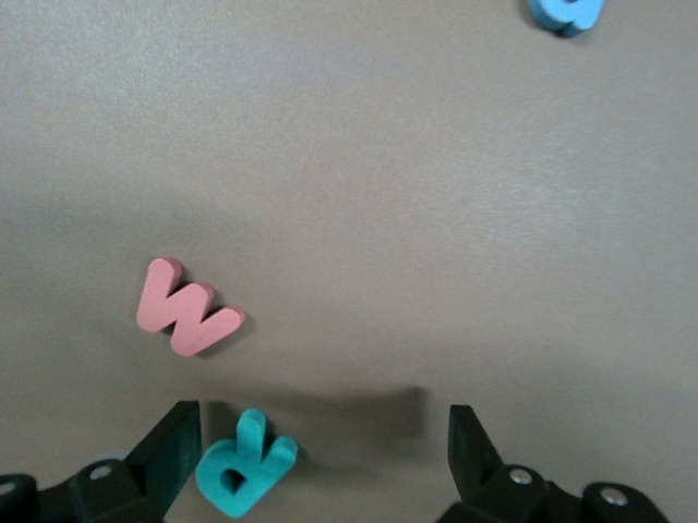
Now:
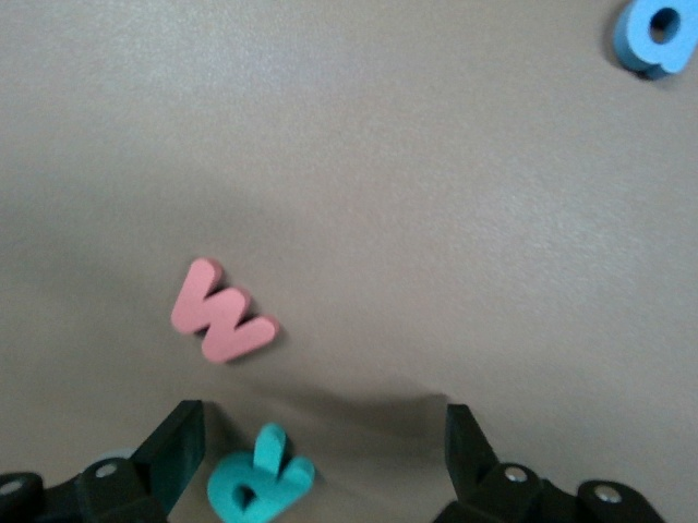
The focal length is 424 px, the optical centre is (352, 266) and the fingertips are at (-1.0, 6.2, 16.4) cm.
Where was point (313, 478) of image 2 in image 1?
[297, 455]
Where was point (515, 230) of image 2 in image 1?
[458, 194]
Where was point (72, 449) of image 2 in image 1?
[58, 449]
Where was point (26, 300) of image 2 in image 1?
out of view
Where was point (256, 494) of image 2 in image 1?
[244, 476]
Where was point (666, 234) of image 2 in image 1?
[599, 182]
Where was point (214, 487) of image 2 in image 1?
[202, 475]
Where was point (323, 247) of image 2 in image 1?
[277, 233]
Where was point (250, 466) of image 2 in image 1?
[235, 451]
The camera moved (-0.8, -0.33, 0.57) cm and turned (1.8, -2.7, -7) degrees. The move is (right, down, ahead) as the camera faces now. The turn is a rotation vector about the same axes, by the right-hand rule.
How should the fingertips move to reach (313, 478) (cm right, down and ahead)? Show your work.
Match in image 1: (297, 455)
Lens distortion: small
Corrected for the turn = (297, 455) rotated by (-1.8, 2.7, 7) degrees = (293, 463)
Disparity in x = 293 − 313 = -20 px
Pixels from centre = 293 − 352 = -59 px
Depth = (focal length × move right − pixels from centre × move ahead) / disparity = (424 × (-0.8) − (-59) × 0.57) / (-20) = (-339.2 − (-33.63)) / (-20) = -305.57 / (-20) = 15.3 cm
Right of the camera = (x − centre x) × depth / focal length = (313 − 352) × 15.3 / 424 = -1.4 cm
Down from the camera = (y − centre y) × depth / focal length = (478 − 266) × 15.3 / 424 = 7.7 cm
From the fingertips = (right, down, depth) − fingertips = (-1.4, 7.7, 15.3) − (-1.0, 6.2, 16.4) = (-0.4, 1.5, -1.1) cm
Between the fingers? maybe
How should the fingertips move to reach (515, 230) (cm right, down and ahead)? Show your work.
Match in image 1: (458, 194)
Lens distortion: small
Corrected for the turn = (458, 194) rotated by (-1.8, 2.7, 7) degrees = (486, 222)
Disparity in x = 486 − 515 = -29 px
Pixels from centre = 486 − 352 = 134 px
Depth = (focal length × move right − pixels from centre × move ahead) / disparity = (424 × (-0.8) − 134 × 0.57) / (-29) = (-339.2 − 76.38) / (-29) = -415.58 / (-29) = 14.3 cm
Right of the camera = (x − centre x) × depth / focal length = (515 − 352) × 14.3 / 424 = 5.5 cm
Down from the camera = (y − centre y) × depth / focal length = (230 − 266) × 14.3 / 424 = -1.2 cm
From the fingertips = (right, down, depth) − fingertips = (5.5, -1.2, 14.3) − (-1.0, 6.2, 16.4) = (6.5, -7.4, -2.1) cm
Between the fingers? no
